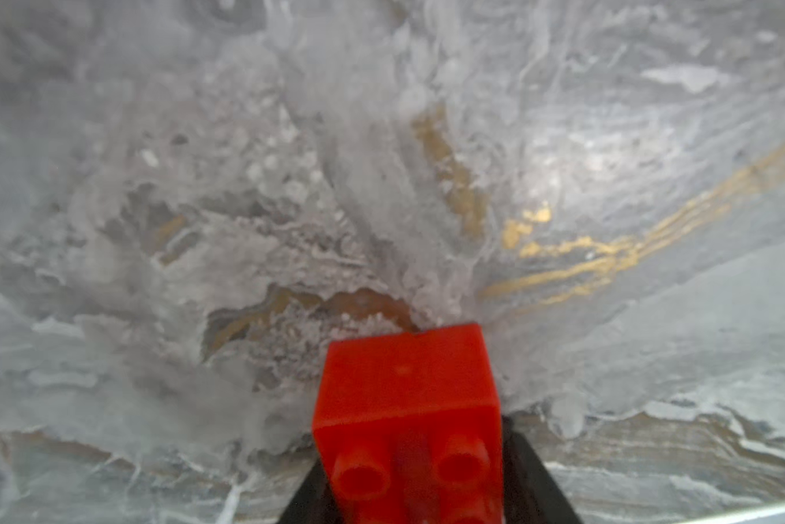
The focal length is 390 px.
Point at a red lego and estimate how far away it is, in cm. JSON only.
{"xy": [407, 417], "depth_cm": 6.3}
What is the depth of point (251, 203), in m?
0.065
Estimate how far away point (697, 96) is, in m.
0.061
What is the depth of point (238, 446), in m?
0.089
